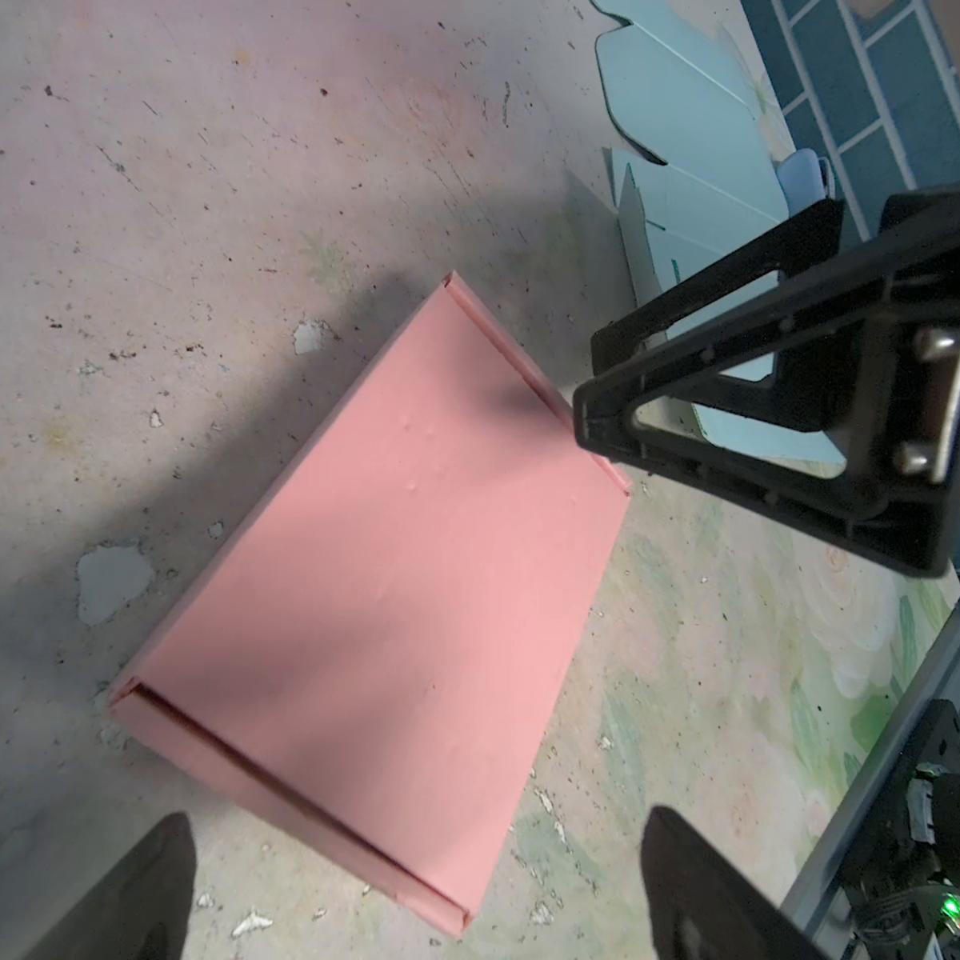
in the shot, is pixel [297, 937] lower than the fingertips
Yes.
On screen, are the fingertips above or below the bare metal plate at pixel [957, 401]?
Below.
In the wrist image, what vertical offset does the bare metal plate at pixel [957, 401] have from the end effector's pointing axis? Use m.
Up: 0.062 m.
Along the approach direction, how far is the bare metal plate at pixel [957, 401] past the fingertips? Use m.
0.037 m.
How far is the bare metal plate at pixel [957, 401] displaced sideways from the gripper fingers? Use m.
Right: 0.103 m.
